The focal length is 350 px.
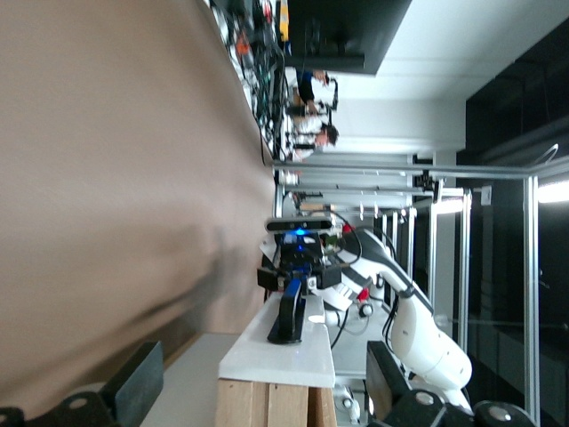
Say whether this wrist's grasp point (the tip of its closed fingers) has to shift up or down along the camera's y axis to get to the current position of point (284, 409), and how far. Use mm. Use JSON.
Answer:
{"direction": "down", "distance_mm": 75}

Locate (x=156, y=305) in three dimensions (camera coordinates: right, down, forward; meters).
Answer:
(-0.161, 0.108, 0.421)

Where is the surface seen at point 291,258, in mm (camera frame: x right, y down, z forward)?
(6, 60, 504)

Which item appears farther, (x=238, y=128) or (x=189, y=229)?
(x=238, y=128)

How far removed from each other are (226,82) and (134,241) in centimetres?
45.0

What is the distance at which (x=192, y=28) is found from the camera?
49.4cm

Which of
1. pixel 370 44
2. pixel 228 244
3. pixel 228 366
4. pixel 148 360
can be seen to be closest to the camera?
pixel 148 360

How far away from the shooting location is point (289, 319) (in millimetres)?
333

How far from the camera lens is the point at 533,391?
142.3cm

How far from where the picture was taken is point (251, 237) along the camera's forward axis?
1.10 meters

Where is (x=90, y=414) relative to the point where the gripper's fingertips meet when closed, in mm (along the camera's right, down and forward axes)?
(-46, -6, -66)

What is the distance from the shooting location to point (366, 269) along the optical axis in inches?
26.32

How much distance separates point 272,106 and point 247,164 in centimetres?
35.8

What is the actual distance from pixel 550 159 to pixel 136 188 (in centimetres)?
184.5

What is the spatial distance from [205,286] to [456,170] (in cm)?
128.1

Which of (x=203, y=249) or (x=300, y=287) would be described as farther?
(x=203, y=249)

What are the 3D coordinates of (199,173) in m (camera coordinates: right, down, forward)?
(-0.145, -0.074, 0.572)

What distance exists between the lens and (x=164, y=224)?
17.41 inches

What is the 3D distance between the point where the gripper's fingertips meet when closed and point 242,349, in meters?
0.13

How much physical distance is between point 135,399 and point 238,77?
2.590ft

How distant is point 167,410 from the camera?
333 millimetres

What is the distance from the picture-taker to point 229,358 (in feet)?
0.86

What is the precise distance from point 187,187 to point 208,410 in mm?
308

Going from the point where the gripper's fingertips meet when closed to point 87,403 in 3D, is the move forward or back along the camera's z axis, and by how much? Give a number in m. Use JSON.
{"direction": "back", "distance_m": 0.061}

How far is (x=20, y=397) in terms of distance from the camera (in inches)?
8.43

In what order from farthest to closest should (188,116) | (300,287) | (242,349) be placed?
(188,116)
(300,287)
(242,349)

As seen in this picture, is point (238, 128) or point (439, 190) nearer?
point (238, 128)
